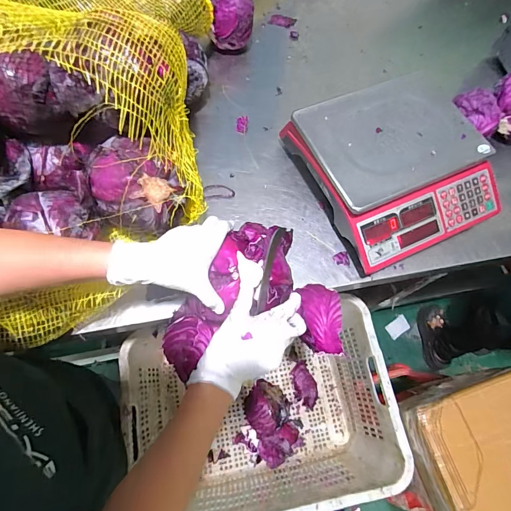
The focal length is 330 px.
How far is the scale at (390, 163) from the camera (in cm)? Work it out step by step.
Endpoints: (332, 224), (491, 145)
Real span ~ 32.6 cm
Span in pixels = sqrt((491 - 332)**2 + (224 - 145)**2) = 178 px
Distance from the camera = focal length * real span / span in pixels = 330 * 32.6 / 178 = 60.4 cm
